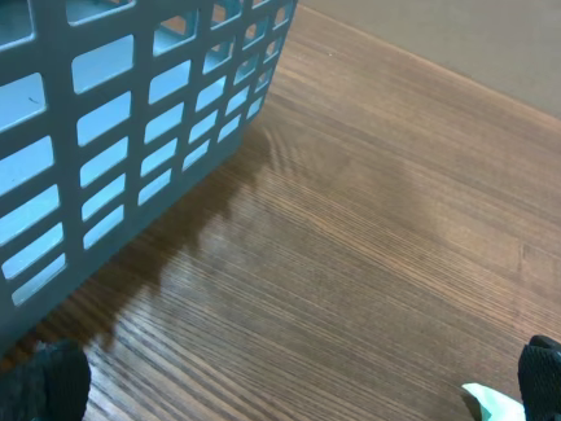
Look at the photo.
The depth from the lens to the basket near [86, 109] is 0.14 m.
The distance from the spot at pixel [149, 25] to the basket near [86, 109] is 0.04 m.
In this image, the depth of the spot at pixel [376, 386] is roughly 0.23 m.
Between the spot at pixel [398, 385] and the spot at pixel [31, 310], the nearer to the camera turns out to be the spot at pixel [31, 310].
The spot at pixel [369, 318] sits 0.27 m from the camera.
